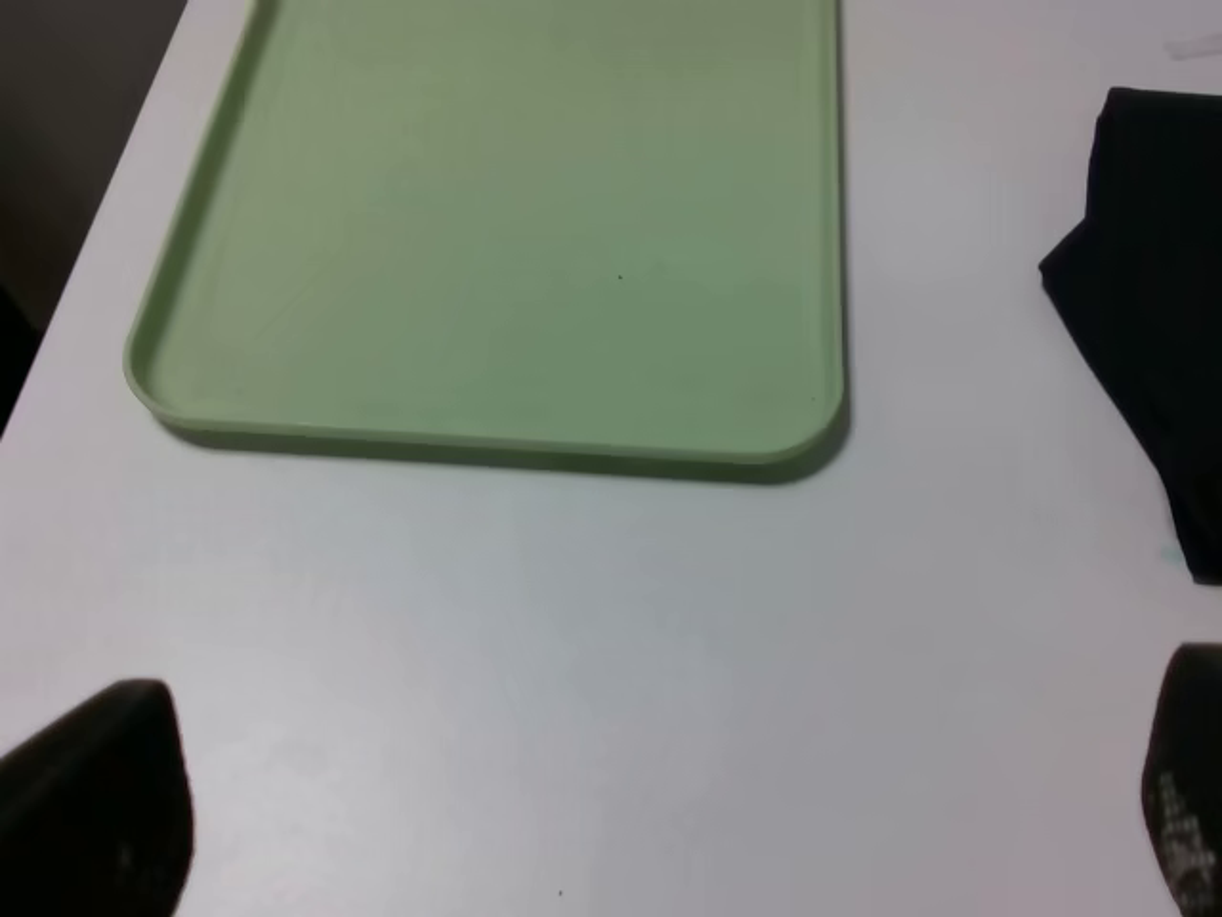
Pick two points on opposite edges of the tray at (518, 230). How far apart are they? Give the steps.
Actual size ≈ 27.2 cm
Edges: (168, 241), (842, 241)
Size in the image = 842 - 168 = 674 px
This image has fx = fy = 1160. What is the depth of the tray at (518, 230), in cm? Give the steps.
Distance = focal length · actual size / size in the image = 1160 · 27.2 / 674 = 46.8 cm
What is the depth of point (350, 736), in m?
0.37
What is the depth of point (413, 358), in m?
0.45
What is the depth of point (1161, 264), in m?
0.45
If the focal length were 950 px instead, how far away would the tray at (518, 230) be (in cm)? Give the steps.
Distance = focal length · actual size / size in the image = 950 · 27.2 / 674 = 38.3 cm
